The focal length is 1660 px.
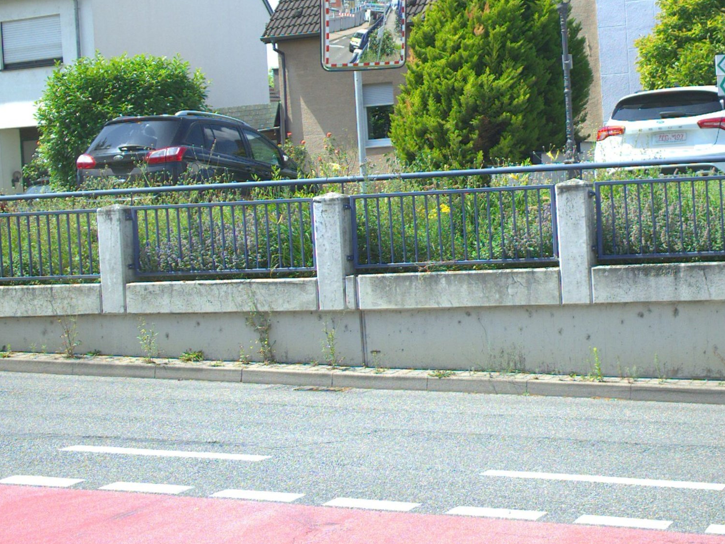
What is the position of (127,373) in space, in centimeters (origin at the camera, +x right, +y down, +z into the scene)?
(-246, 105, 1750)

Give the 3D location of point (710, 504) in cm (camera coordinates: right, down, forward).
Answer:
(200, 133, 954)

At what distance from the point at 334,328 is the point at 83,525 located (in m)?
8.77

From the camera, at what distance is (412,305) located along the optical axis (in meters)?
16.7

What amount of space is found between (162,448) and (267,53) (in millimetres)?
41109

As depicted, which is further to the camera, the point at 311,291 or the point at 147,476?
the point at 311,291

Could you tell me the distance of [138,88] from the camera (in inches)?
1291

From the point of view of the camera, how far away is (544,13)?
33.0m

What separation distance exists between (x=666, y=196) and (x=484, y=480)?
695 centimetres

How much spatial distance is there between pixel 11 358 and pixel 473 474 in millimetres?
8976

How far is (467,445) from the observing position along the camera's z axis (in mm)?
11853

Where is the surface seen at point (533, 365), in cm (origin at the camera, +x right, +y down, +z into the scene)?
(168, 92, 1630)

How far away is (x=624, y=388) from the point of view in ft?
50.9

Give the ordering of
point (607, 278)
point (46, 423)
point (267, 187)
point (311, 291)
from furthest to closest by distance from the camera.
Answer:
point (267, 187), point (311, 291), point (607, 278), point (46, 423)

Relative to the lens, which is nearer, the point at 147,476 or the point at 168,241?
the point at 147,476

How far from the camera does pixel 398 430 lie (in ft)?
41.5

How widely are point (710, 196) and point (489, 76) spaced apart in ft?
51.9

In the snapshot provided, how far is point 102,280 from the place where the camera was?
711 inches

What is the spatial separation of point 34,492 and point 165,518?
1.11m

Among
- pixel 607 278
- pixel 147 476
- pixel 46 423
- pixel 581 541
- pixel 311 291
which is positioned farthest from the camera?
pixel 311 291

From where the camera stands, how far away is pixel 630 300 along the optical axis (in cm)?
1585

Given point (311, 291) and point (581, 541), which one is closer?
point (581, 541)

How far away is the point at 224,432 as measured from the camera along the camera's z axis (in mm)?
12377
